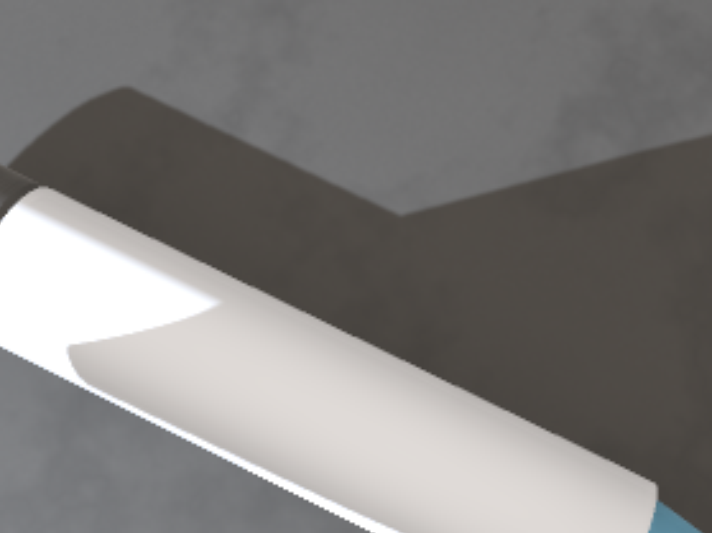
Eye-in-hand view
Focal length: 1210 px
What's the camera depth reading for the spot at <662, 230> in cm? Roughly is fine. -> 13cm
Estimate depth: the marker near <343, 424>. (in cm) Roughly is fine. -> 11cm
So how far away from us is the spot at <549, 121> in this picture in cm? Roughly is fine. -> 13cm
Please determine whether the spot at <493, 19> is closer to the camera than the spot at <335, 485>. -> Nope
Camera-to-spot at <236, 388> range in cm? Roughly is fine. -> 11cm
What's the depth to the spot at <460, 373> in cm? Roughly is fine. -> 13cm
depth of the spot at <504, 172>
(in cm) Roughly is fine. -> 13cm
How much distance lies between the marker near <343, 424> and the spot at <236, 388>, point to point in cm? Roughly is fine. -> 1cm
